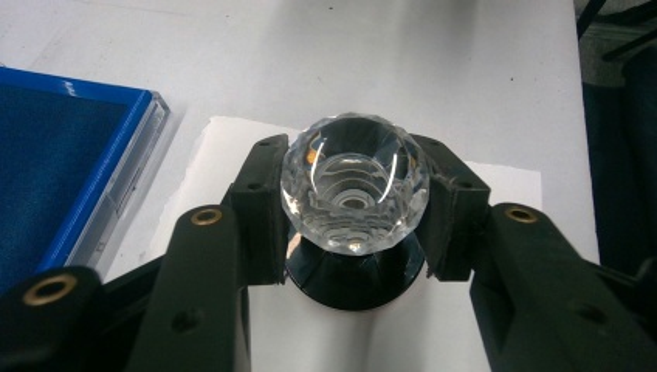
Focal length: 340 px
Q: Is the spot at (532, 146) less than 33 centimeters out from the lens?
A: Yes
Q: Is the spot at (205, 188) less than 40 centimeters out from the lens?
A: Yes
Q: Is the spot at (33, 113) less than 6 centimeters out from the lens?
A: No
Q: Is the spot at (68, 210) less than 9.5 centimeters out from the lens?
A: No
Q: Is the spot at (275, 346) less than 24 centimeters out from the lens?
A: Yes
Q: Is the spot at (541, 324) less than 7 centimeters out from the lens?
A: Yes
